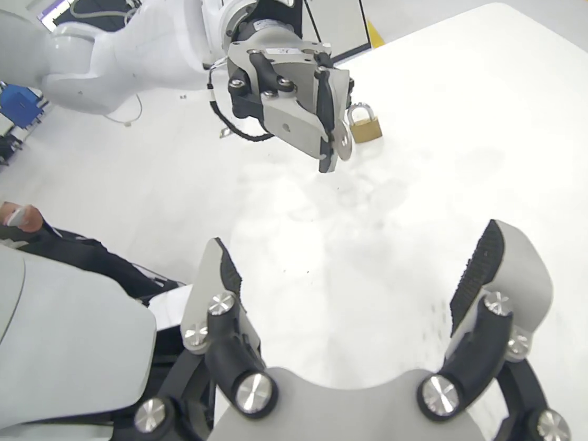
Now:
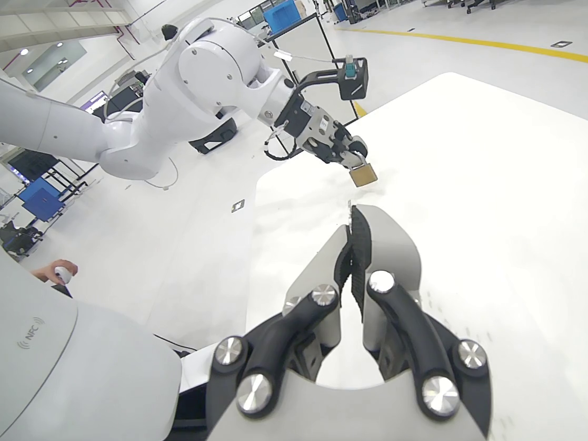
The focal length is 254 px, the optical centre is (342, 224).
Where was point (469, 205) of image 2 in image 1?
[511, 192]
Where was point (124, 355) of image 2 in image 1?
[87, 317]
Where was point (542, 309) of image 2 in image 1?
[580, 347]
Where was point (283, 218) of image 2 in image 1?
[276, 168]
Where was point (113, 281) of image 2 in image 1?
[95, 200]
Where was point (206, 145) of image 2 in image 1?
hidden
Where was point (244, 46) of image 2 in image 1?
out of view
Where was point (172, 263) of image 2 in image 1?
[157, 187]
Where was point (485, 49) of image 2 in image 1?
out of view
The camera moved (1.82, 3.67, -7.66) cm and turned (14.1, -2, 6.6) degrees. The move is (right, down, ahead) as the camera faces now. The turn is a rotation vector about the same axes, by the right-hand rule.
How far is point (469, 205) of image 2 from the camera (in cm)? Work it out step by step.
Match in image 1: (511, 192)
Lens distortion: small
Without the rotation = (511, 192) rotated by (-14.1, 2, -6.6) degrees = (521, 235)
Shift in x = 521 - 469 = 52 px
Pixels from centre = 521 - 342 = 179 px
Depth = (focal length × move right - pixels from centre × move ahead) / shift = (254 × 1.82 - 179 × (-7.66)) / 52 = (462.28 - (-1371.14)) / 52 = 1833.42 / 52 = 35.3 cm
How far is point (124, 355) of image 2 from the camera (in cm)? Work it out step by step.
Match in image 1: (87, 317)
Lens distortion: too large to triangulate
Estimated depth ≈ 34.5 cm
